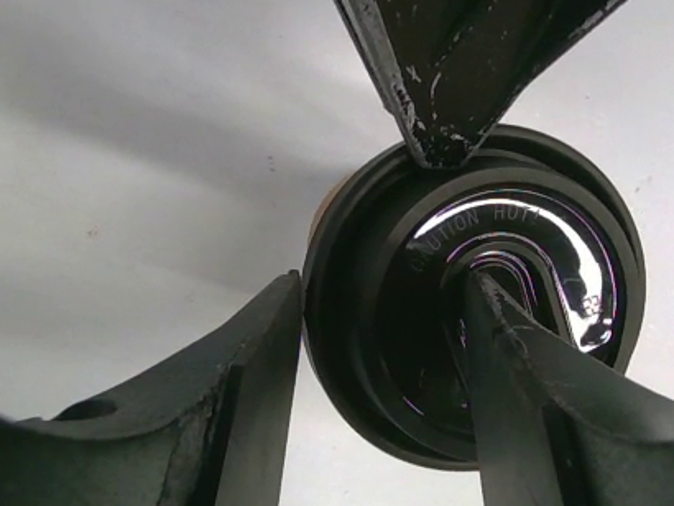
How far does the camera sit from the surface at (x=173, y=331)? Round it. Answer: ~24 cm
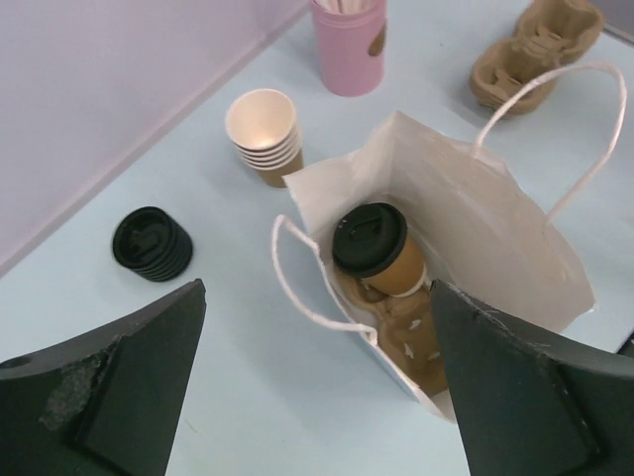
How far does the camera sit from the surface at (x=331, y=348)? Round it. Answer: ~50 cm
